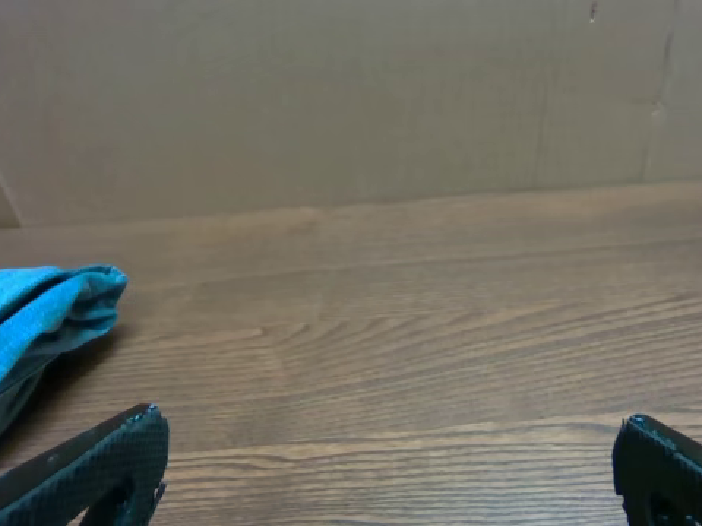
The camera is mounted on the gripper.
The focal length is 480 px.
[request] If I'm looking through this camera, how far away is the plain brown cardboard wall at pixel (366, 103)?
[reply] about 566 millimeters
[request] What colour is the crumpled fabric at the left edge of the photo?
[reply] The crumpled fabric is blue.
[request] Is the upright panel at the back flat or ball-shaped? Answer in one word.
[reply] Flat
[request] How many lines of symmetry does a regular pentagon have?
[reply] Five lines
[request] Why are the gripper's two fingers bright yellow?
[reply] The gripper's fingers aren't bright yellow; they're black.
